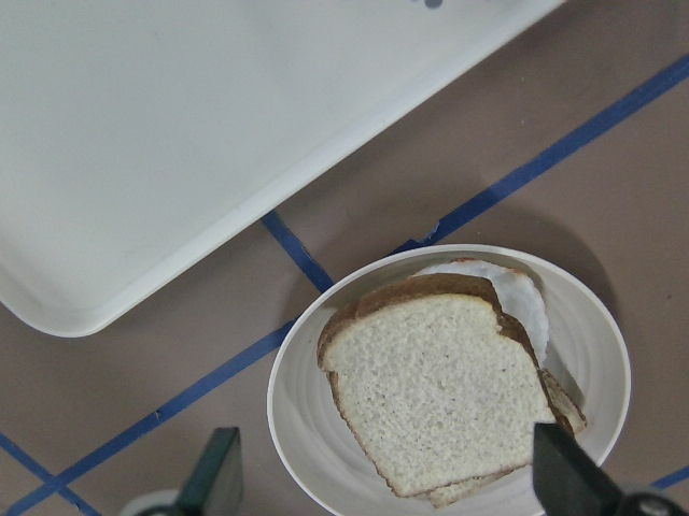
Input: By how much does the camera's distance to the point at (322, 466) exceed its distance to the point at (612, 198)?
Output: ~5.1 centimeters
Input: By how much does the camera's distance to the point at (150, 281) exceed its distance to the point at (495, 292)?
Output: ~4.5 centimeters
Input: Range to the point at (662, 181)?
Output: ~25.3 centimeters
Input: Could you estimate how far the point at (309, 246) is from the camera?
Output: ~26.9 centimeters
